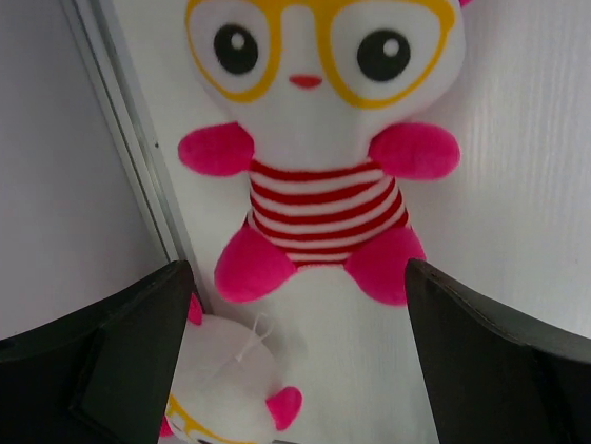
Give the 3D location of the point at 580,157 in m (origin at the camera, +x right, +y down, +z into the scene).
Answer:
(0.152, -0.034, 0.216)

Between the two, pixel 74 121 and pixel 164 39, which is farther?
pixel 74 121

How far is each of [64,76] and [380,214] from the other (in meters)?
0.251

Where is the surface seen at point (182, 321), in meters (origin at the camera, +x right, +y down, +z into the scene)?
(-0.038, 0.034, 0.139)

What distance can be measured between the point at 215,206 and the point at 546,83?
0.216 meters

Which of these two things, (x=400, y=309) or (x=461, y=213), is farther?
(x=400, y=309)

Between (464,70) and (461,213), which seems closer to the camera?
(464,70)

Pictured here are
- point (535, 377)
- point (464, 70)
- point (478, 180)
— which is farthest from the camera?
point (478, 180)

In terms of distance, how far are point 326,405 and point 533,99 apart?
30.7 centimetres

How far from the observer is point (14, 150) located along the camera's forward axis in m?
0.267

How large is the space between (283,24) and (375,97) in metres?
0.045

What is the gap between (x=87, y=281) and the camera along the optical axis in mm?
328

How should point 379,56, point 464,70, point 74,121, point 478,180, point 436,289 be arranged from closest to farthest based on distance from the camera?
point 436,289, point 379,56, point 464,70, point 478,180, point 74,121

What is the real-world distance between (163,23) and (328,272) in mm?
196

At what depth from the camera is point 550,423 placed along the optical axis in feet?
0.209

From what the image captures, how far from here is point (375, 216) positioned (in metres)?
0.213

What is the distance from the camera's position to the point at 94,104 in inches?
12.67

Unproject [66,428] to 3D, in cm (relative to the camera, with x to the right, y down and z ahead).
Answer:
(-4.0, 3.6, 7.2)

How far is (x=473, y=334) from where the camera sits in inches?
3.56

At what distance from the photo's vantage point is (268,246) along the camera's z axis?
22.3 centimetres

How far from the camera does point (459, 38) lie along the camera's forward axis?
0.556 ft

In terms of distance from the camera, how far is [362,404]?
369 millimetres

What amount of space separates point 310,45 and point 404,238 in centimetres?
11.2
